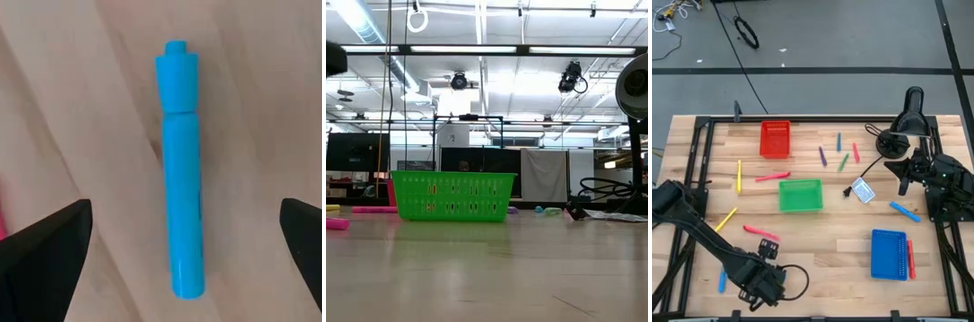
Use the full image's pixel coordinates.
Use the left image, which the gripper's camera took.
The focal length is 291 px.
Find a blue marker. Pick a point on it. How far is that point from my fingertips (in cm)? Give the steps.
Where the fingertips would meet: at (190, 214), depth ≈ 11.0 cm
Blue marker: at (180, 170), depth ≈ 13.3 cm
Ahead = object depth - fingertip depth = 13.3 - 11.0 = 2.3 cm
Right of the fingertips ≈ -0.2 cm
Down from the fingertips ≈ -1.6 cm
Total distance = sqrt(ahead^2 + right^2 + down^2) = sqrt(2.3^2 + (-0.2)^2 + (-1.6)^2) = 2.8 cm
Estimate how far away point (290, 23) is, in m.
0.122
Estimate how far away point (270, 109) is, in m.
0.134
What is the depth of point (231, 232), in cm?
15.5
